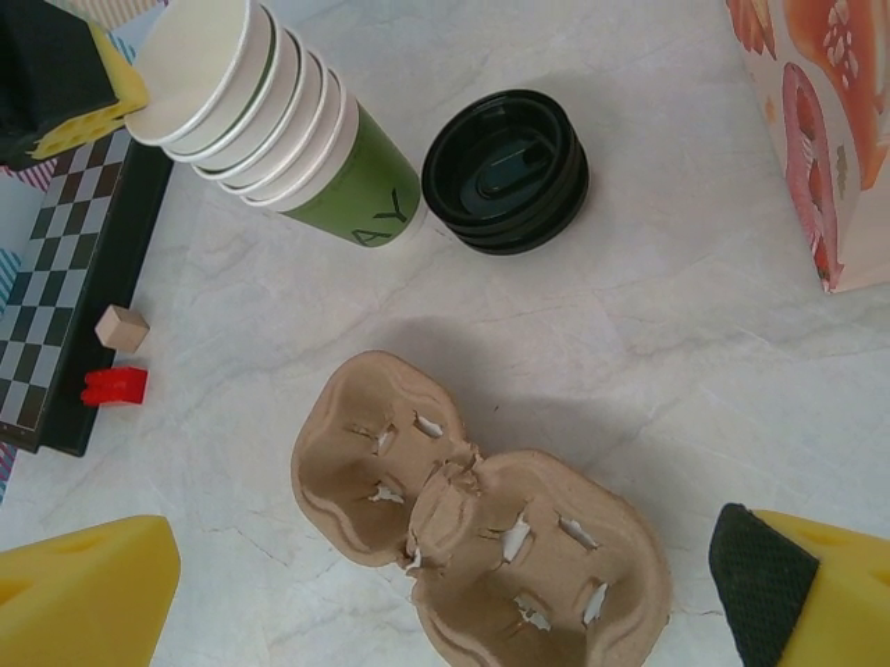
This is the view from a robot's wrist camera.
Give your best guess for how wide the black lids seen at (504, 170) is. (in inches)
3.4 inches
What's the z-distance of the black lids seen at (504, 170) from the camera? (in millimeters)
321 millimeters
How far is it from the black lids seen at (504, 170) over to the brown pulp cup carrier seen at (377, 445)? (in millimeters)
186 millimeters
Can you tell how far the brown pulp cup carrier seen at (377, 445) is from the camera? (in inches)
13.6 inches
